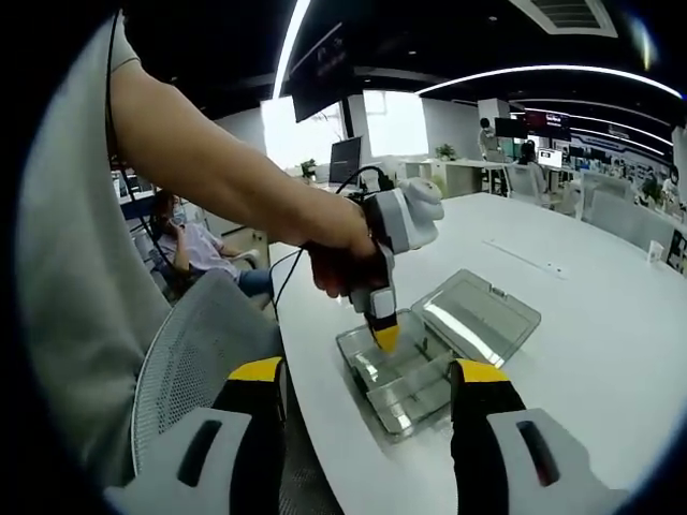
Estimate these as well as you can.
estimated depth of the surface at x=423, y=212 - 8.4 inches
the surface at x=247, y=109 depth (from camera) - 126.1 inches
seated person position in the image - x=188, y=245
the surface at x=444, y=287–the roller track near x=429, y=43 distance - can't see any roller track
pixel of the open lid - x=478, y=314
